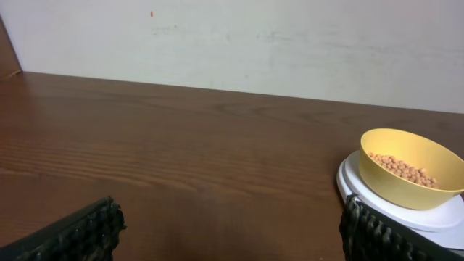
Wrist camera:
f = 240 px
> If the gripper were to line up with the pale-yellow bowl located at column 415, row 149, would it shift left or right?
Right
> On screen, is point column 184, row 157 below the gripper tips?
No
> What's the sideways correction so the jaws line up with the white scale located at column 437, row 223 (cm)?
Right 22.9 cm
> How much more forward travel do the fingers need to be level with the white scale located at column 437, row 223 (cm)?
12.0 cm
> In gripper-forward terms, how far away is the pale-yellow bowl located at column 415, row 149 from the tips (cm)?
21.0 cm
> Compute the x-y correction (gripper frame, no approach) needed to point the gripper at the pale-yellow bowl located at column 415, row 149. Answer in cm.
Right 25.2 cm, down 9.4 cm
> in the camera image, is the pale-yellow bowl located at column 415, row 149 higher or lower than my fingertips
Higher
